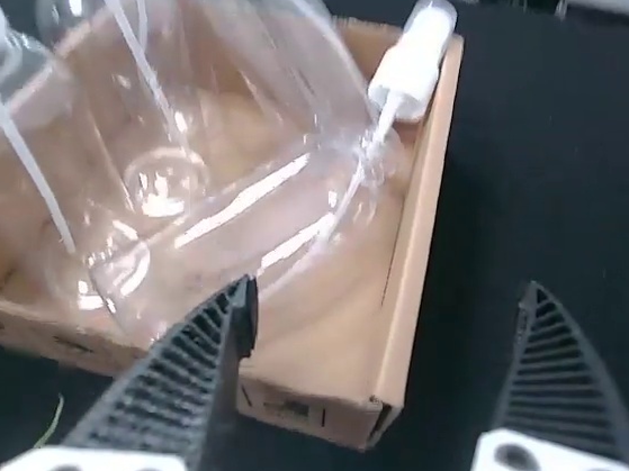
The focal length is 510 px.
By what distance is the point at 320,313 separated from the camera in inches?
7.49

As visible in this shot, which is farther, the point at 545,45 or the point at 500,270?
the point at 545,45

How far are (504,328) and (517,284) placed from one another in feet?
0.07

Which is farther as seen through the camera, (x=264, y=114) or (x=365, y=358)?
(x=264, y=114)

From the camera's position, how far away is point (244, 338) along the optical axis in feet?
0.38

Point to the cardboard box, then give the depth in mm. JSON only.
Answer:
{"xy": [420, 245], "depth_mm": 150}

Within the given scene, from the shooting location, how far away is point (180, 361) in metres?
0.10

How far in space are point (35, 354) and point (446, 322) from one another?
0.485 ft

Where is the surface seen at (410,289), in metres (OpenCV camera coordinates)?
(0.026, 0.015, 0.141)

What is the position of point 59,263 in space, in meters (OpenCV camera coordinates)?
(-0.100, 0.011, 0.203)

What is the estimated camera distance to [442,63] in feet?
0.66

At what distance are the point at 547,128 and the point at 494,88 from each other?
0.04 meters

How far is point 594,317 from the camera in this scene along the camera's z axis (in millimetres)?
192

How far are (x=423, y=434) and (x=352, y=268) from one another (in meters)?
0.07

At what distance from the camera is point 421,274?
0.475 feet

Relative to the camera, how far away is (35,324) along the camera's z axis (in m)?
0.15

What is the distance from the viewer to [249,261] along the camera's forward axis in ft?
0.67
